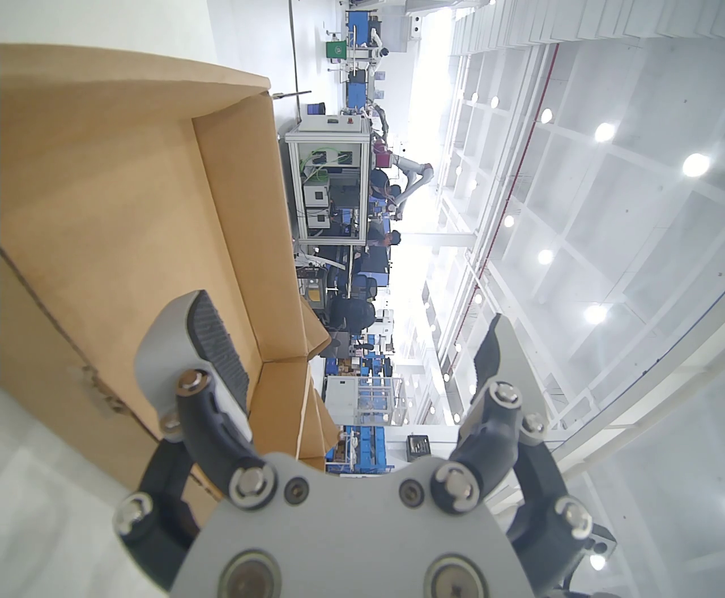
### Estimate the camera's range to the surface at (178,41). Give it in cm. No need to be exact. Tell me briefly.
The surface at (178,41) sits 18 cm from the camera.

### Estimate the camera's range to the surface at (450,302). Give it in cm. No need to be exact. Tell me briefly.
The surface at (450,302) sits 494 cm from the camera.

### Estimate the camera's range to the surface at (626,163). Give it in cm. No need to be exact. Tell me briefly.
The surface at (626,163) sits 199 cm from the camera.

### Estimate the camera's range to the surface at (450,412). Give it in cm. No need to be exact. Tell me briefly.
The surface at (450,412) sits 494 cm from the camera.

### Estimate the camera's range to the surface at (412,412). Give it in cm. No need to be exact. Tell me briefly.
The surface at (412,412) sits 556 cm from the camera.

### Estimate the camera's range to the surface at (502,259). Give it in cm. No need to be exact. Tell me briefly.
The surface at (502,259) sits 373 cm from the camera.

